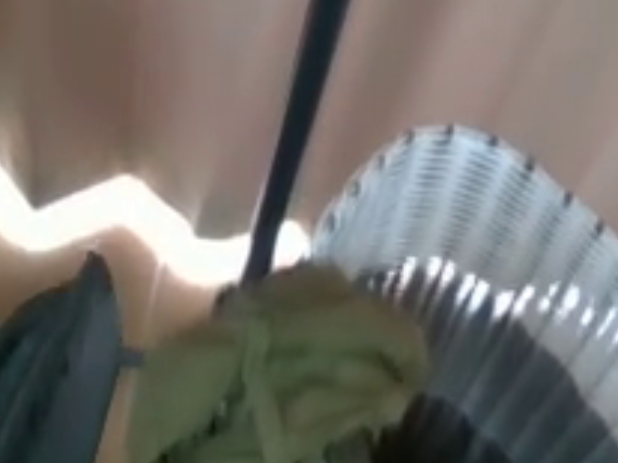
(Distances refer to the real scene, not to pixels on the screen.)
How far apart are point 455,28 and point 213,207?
0.343 meters

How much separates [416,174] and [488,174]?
0.198 ft

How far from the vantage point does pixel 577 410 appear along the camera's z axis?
81.2 centimetres

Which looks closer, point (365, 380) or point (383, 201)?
point (365, 380)

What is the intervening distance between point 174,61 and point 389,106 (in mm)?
198

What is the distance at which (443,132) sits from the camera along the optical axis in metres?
0.738

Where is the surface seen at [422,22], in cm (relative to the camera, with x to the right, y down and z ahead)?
(9.9, -17.5, 84.5)

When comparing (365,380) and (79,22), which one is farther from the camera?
(79,22)

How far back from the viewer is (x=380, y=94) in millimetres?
913

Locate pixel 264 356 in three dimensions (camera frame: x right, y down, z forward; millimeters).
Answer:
(-22, 67, 516)

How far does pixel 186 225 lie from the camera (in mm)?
1072

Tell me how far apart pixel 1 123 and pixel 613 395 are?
2.030 feet

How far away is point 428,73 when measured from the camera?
89.1 cm

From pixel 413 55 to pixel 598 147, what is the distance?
229 mm

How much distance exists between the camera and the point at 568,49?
86.5 cm

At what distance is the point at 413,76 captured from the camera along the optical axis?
89.6 centimetres

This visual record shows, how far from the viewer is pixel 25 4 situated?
0.842 metres

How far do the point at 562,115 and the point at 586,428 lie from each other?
0.307 m

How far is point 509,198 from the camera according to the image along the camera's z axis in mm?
757

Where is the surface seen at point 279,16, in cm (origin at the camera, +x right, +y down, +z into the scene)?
(-2.1, -17.8, 84.7)
